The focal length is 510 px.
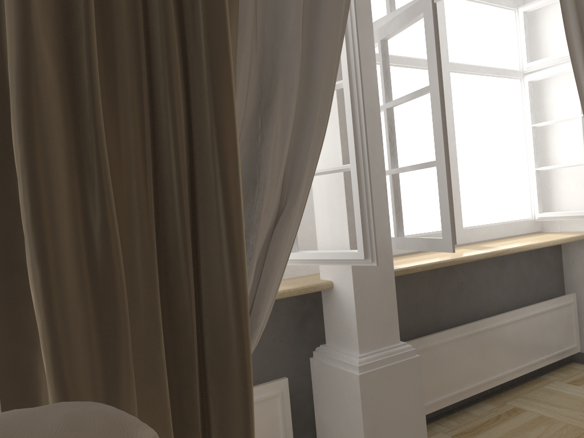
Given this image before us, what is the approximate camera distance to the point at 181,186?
1.03 metres

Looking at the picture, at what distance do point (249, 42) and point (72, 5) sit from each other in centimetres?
40

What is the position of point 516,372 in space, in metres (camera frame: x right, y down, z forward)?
(1.19, 0.81, 2.68)

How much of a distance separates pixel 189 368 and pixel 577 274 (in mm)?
2804

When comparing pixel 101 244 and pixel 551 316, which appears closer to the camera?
pixel 101 244

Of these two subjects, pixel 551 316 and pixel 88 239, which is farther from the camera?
pixel 551 316

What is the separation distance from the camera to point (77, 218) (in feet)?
2.92

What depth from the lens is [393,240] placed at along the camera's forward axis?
2.12 metres

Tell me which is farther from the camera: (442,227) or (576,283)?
(576,283)

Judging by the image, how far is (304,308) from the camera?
2.12 metres

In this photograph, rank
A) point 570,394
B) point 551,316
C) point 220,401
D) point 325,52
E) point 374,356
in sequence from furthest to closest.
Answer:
point 551,316 → point 570,394 → point 374,356 → point 325,52 → point 220,401

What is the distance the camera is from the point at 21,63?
82 centimetres

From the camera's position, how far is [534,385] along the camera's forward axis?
2791 millimetres

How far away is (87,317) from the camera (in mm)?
874

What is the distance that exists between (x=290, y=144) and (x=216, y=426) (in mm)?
695

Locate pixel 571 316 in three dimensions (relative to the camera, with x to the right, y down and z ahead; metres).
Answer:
(1.64, 0.57, 2.97)

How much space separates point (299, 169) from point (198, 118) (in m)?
0.32

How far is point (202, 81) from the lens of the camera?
41.4 inches

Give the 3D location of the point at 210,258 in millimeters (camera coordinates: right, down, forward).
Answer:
(-169, 81, 1050)

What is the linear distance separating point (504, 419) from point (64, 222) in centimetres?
229

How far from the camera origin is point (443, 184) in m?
1.79

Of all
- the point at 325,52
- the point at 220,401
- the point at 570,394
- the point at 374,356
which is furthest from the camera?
the point at 570,394

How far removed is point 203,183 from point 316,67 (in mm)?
480
